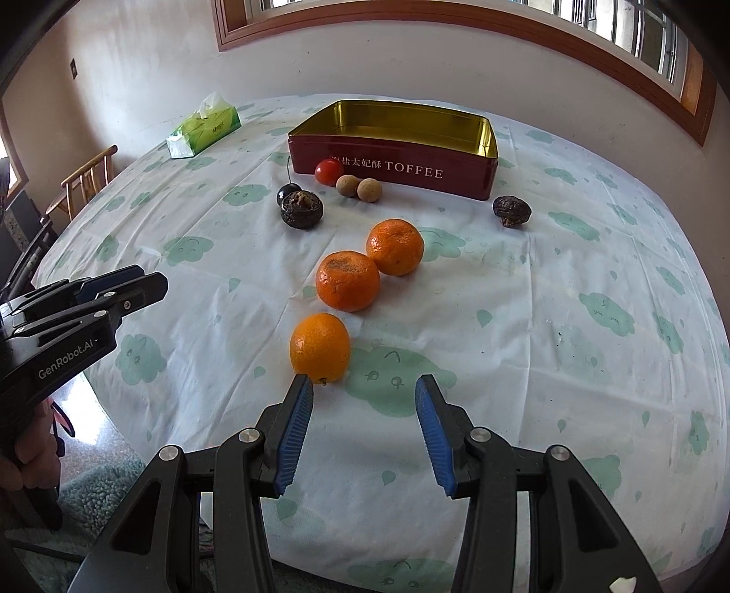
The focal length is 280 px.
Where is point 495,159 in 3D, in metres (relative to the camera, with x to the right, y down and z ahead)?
(0.131, -0.149, 0.228)

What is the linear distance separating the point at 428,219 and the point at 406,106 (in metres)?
0.238

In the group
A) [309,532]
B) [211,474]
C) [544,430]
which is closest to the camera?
[211,474]

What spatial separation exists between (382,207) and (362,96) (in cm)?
46.4

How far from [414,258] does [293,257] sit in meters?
0.097

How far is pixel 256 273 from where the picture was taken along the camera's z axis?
21.5 centimetres

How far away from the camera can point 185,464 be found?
2.43 inches

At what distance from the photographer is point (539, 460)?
0.212ft

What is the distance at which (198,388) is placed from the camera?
0.160 metres

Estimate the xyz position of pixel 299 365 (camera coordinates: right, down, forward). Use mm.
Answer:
(-34, 30, 147)

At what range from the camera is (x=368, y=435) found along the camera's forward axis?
14.6 centimetres

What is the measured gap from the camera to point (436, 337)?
0.178m

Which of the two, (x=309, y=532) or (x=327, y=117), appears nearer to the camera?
(x=309, y=532)

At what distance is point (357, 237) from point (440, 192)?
115 millimetres

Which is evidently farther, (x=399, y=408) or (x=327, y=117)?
(x=327, y=117)

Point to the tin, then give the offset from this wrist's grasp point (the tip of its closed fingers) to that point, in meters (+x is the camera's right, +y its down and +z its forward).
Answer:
(392, 150), offset (0.028, -0.198, 0.122)

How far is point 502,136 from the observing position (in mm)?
390

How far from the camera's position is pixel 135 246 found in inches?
10.09

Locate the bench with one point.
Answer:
(87, 182)
